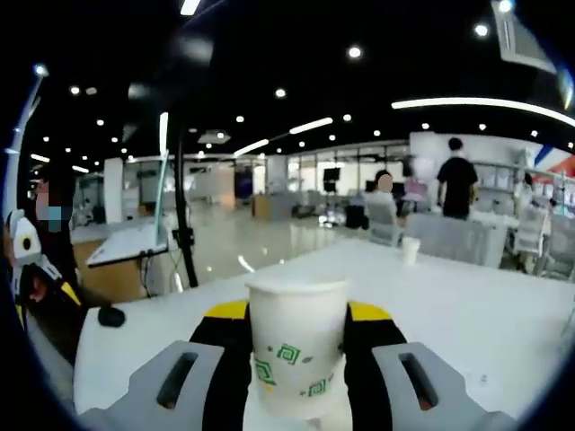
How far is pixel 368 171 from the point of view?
6.062 meters

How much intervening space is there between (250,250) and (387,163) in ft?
16.843

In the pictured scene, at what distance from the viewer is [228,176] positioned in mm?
6691

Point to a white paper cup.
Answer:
(296, 358)

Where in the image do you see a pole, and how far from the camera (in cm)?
[185,229], 58.2 cm

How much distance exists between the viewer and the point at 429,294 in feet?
1.471

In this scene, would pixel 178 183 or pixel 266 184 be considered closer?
pixel 178 183

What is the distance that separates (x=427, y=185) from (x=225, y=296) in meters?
3.263

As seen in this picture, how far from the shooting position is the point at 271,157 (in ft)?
20.965

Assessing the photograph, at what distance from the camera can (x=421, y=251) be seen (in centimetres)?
80.5

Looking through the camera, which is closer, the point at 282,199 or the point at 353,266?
the point at 353,266

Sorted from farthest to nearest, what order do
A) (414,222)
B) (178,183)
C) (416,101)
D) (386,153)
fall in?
(386,153)
(416,101)
(414,222)
(178,183)

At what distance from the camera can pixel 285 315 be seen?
0.256 ft

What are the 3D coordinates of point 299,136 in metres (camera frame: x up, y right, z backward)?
(2.825, 0.127, -6.152)

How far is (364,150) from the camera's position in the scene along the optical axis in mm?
5998

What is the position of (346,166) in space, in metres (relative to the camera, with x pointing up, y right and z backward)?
(1.799, 1.751, -6.337)

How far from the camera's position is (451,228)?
0.703 meters

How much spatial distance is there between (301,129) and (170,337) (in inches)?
217.00

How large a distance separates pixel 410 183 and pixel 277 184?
14.739 ft
